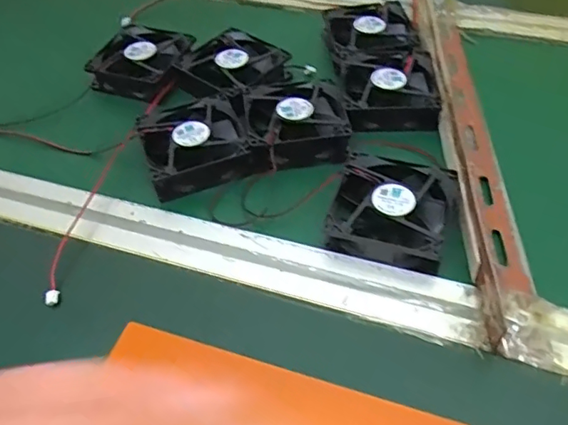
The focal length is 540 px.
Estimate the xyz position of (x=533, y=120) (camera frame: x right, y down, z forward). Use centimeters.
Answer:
(25.4, -9.4, 55.1)

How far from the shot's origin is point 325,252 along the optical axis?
37.5 centimetres

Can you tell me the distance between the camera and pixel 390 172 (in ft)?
1.312

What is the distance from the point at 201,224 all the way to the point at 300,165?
9.2 centimetres

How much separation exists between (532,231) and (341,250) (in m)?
0.275

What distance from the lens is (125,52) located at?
502 millimetres

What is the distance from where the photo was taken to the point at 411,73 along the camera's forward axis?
18.63 inches

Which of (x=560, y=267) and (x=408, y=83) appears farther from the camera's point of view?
(x=560, y=267)

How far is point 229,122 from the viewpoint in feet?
1.455

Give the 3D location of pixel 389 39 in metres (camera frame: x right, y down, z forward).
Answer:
(0.099, -0.162, 0.506)

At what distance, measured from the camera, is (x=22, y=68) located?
94.3cm

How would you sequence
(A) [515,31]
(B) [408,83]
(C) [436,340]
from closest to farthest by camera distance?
(C) [436,340] < (B) [408,83] < (A) [515,31]

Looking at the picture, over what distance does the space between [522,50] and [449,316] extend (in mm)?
332

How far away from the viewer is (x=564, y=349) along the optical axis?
1.034 ft

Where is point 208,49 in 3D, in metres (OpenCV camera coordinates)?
(-0.071, -0.154, 0.510)

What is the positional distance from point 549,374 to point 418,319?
0.256 feet

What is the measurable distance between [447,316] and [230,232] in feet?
0.522

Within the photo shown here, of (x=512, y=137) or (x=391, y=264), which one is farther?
(x=512, y=137)

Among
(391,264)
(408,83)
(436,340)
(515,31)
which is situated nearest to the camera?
(436,340)

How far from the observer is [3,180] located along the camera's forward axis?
0.476 m

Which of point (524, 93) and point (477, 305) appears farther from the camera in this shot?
point (524, 93)

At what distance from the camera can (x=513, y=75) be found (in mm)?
545

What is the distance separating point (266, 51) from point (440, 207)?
0.223m
